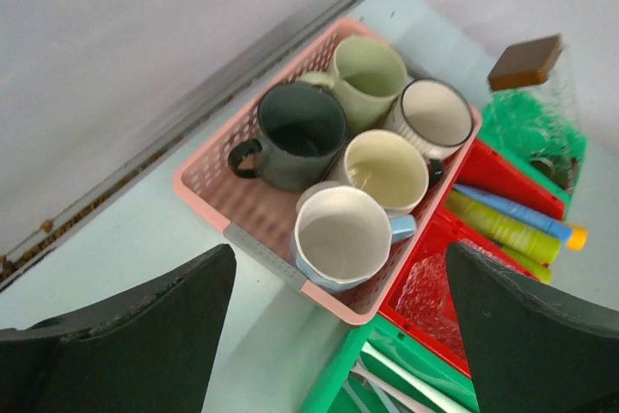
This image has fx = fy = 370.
**Question:** Distance, please: fingertips to the toothpaste tubes located at [507, 222]. A rough figure will do. Spell it out.
**Answer:** twelve inches

**Question:** For alignment with the white mug located at [437, 113], is a left correction of the hand required?
**Answer:** no

**Question:** how far till the fingertips are even with the cream mug located at [386, 169]
A rough figure will do. Spell it out.
**Answer:** nine inches

**Question:** How far ahead of the fingertips is the pale green mug located at [368, 69], measured along the gripper's pointing direction? A rough figure will do. Spell it out.
**Answer:** thirteen inches

**Question:** Determine the axial distance between the fingertips and the pink basket located at [260, 216]. A rough figure will do. Spell it out.
**Answer:** seven inches

**Question:** From the fingertips, how far forward (along the gripper axis) is the dark mug located at [294, 138]? A rough figure will do. Spell it out.
**Answer:** ten inches

**Question:** Please estimate the fingertips' distance from the red bin located at [501, 177]. A rough figure will do. Spell it out.
**Answer:** fourteen inches

